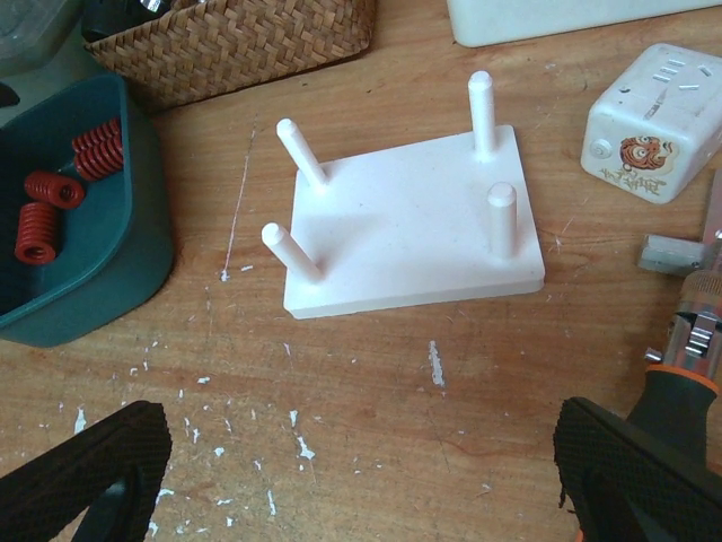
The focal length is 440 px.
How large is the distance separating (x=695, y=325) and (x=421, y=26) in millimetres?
335

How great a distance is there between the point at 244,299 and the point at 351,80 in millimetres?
221

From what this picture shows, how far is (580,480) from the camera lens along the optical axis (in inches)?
3.32

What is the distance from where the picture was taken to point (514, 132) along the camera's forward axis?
0.311 metres

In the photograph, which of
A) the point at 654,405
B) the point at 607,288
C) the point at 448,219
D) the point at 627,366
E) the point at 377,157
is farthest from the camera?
the point at 377,157

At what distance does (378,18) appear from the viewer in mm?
425

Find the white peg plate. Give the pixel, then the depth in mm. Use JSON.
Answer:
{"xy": [407, 226], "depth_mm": 284}

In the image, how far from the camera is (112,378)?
0.317m

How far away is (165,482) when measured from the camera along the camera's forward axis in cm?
26.7

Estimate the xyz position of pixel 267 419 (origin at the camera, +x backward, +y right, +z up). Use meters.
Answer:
(-0.266, -0.054, -0.092)

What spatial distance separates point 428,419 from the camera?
0.782ft

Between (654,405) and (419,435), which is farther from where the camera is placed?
(419,435)

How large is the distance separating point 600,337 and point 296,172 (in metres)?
0.249

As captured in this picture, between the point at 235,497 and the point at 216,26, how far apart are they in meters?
0.362

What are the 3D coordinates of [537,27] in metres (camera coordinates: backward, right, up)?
(-0.336, 0.140, 0.187)

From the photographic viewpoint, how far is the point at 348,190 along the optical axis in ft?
1.027

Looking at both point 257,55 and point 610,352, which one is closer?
point 610,352

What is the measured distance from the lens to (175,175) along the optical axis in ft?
1.335
